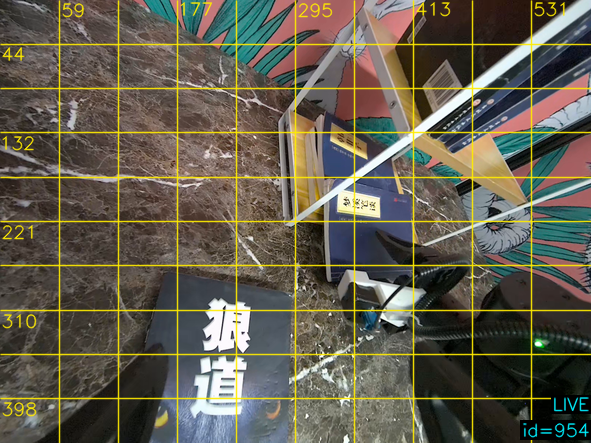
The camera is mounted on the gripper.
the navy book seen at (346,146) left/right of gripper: Right.
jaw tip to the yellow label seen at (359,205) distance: 301mm.
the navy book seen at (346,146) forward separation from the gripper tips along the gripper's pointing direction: 344mm.
